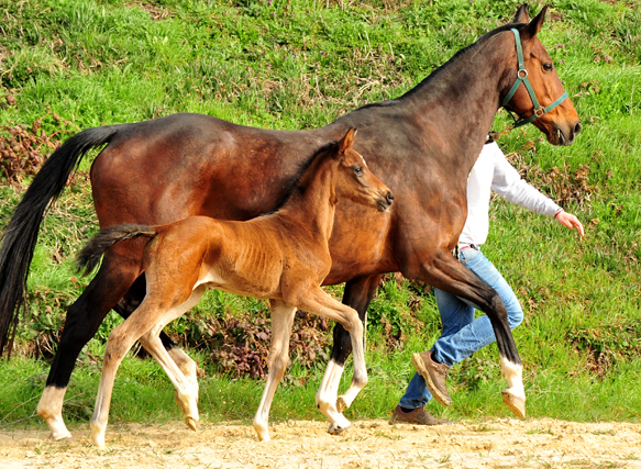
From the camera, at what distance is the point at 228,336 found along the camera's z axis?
14.3 meters

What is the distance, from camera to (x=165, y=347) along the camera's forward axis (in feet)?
35.9

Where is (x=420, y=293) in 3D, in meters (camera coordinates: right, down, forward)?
(1.03, 0.61, 16.39)

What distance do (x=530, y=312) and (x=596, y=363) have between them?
0.91 meters

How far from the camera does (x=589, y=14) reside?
969 inches

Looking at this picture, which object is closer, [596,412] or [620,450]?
[620,450]

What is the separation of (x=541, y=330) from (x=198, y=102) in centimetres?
551

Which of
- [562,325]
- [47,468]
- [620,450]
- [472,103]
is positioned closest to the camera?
[47,468]

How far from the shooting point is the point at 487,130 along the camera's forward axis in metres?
12.0

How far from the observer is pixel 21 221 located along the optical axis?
11028 mm

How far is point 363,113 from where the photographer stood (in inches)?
458

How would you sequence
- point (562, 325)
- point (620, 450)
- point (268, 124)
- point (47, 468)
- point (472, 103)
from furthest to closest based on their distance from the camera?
point (268, 124), point (562, 325), point (472, 103), point (620, 450), point (47, 468)

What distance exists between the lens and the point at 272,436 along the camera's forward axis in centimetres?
1048

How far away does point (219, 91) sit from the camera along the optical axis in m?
19.6

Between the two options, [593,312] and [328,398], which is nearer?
[328,398]

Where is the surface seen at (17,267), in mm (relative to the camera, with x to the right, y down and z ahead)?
(-2099, 228, 10964)

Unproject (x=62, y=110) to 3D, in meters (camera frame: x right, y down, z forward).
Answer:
(-2.86, -1.37, 17.55)

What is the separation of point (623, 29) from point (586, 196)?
249 inches

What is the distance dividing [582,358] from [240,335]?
3.53 m

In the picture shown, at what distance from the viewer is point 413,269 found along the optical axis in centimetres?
1088

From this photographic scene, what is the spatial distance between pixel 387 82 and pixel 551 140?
8.79 metres

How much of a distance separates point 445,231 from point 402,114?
1144mm
